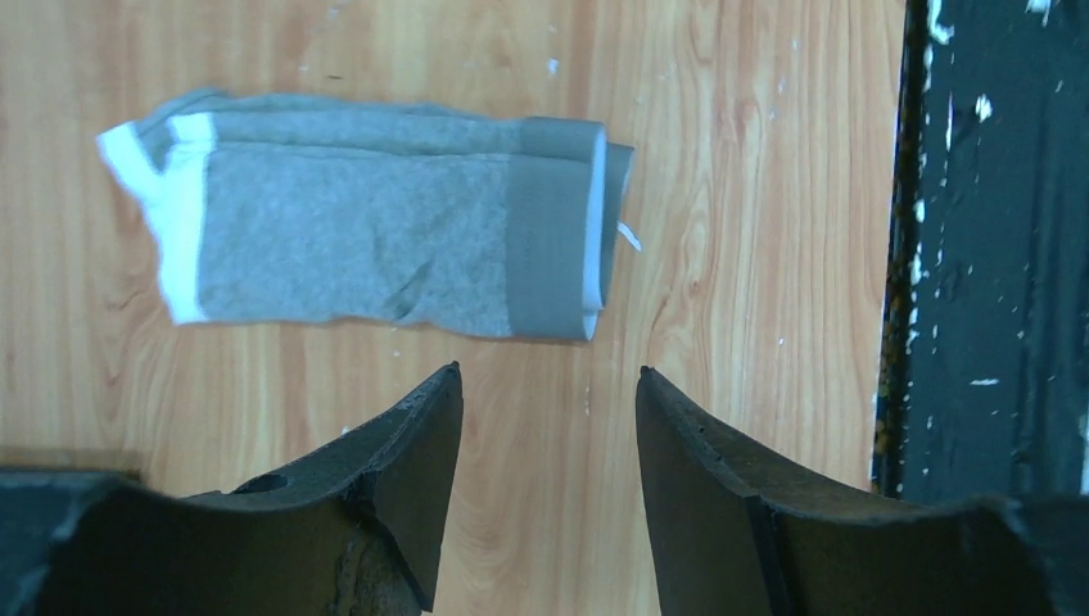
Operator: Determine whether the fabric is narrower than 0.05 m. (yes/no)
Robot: No
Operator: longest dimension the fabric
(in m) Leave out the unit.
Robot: 0.216
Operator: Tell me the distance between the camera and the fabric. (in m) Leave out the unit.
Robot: 0.221
